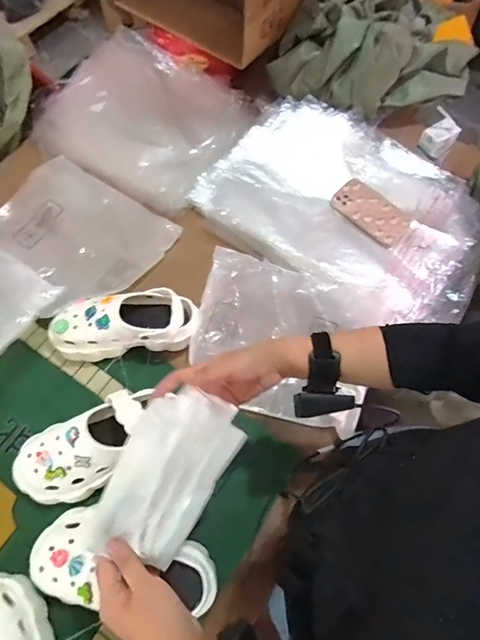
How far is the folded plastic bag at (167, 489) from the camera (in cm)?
41.2
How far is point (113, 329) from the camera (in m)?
0.69
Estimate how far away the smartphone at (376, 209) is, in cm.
82.7
